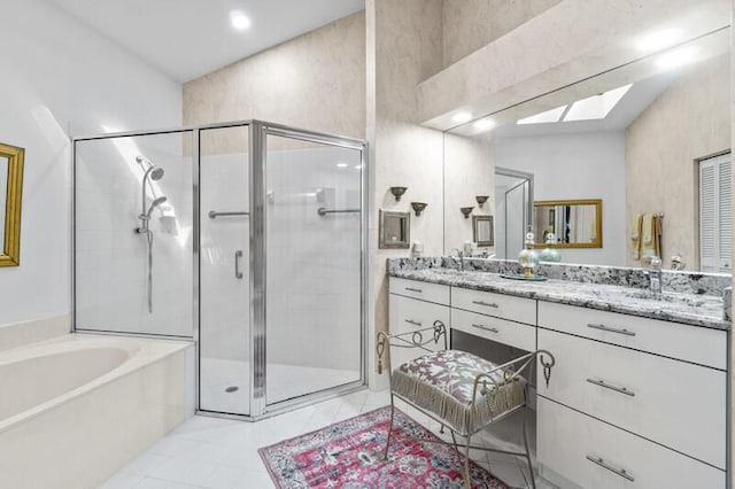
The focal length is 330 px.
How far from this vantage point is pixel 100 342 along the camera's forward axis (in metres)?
2.19

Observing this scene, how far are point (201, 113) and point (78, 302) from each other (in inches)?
80.4

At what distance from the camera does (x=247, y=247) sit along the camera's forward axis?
7.48 feet

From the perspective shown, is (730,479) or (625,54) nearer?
(730,479)

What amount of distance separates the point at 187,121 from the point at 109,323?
2053mm

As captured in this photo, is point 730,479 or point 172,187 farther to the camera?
point 172,187

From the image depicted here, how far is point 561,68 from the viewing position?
1.77 metres

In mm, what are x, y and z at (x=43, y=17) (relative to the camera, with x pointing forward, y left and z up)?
(2115, 2060, 1440)

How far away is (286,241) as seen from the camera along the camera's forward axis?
2.50m

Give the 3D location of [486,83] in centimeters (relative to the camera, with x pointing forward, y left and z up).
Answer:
(214, -76, 104)

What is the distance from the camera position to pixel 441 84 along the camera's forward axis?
2500mm

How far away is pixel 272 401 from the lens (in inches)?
87.2

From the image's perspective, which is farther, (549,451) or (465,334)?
(465,334)

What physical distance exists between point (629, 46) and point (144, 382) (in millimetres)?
2995

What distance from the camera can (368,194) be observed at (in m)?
2.61

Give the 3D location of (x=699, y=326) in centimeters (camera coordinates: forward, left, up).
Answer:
(106, -106, -26)

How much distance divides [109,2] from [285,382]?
2855 millimetres

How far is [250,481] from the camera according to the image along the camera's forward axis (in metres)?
1.55

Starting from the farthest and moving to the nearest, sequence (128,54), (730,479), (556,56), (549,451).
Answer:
(128,54), (556,56), (549,451), (730,479)

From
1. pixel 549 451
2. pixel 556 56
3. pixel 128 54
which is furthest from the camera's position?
pixel 128 54

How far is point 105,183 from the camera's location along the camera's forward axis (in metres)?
2.45

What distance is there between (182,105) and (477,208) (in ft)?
10.0

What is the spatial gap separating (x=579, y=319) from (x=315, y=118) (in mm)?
2717
